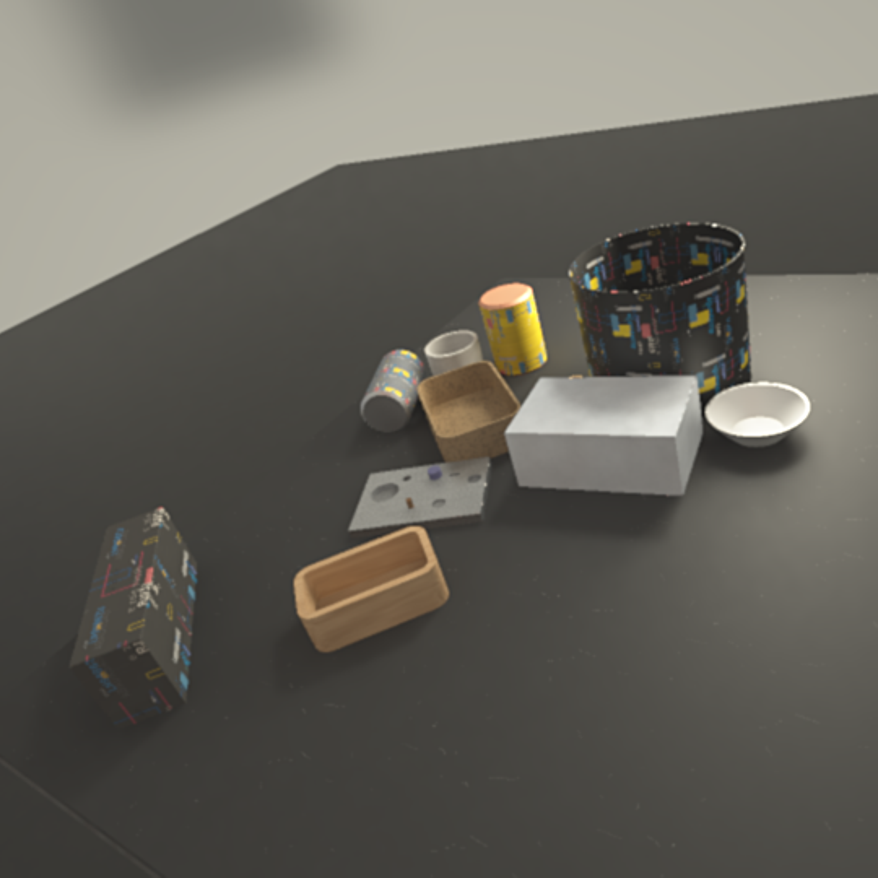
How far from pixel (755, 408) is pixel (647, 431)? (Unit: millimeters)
174 mm
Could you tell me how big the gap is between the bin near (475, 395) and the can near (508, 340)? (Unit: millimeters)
33 mm
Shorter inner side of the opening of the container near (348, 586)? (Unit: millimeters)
61 mm
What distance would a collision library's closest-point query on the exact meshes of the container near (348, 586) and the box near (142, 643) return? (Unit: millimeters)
122 mm
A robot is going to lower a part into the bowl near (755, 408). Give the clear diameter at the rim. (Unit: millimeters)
98 mm
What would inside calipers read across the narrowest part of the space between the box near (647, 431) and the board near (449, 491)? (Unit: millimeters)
36 mm
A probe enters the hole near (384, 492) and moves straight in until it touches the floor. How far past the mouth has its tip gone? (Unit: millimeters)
9 mm
